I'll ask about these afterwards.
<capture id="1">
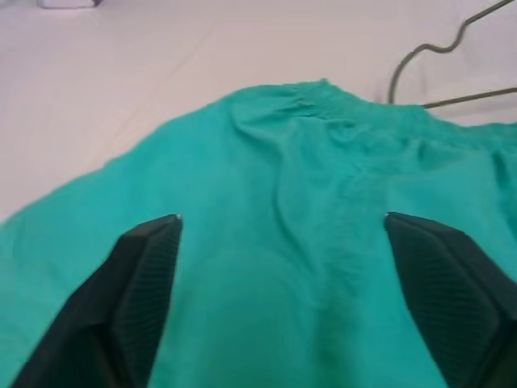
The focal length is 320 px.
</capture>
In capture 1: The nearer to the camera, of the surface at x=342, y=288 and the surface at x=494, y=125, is the surface at x=342, y=288.
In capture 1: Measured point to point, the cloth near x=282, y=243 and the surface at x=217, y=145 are 10.8 centimeters apart.
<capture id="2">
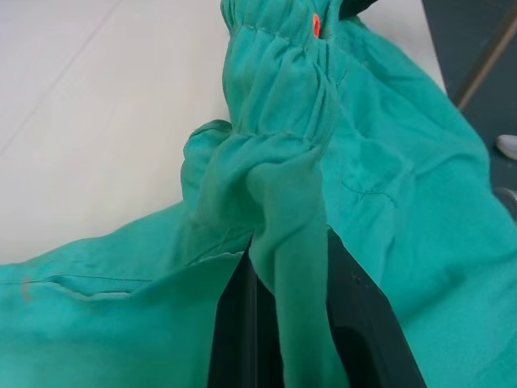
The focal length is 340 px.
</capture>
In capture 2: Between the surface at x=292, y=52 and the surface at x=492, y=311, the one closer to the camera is the surface at x=292, y=52.
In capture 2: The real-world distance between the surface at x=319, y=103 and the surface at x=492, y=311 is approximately 10.9 centimeters.
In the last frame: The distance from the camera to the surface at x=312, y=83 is 8.2 centimeters.
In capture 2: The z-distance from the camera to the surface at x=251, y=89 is 8.3 centimeters.
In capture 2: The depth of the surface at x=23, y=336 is 14.8 centimeters.
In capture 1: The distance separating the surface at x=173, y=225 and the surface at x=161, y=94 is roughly 30.5 centimeters.
